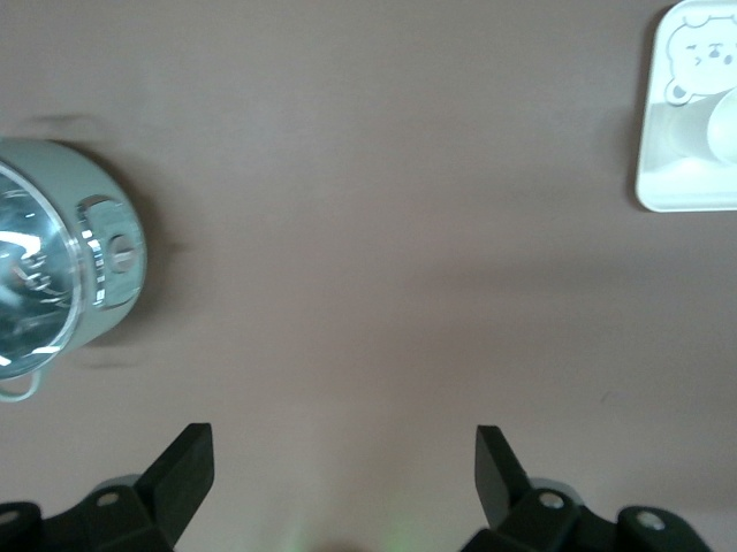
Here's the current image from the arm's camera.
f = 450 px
[INFO] camera-to-point (144, 297) distance (meters): 0.579
[INFO] camera-to-point (156, 252) distance (meters): 0.562
[INFO] point (173, 489) or point (98, 232) farther away: point (98, 232)
[INFO] range to point (635, 44) (meters): 0.482
[INFO] camera range to point (212, 97) (meters): 0.510
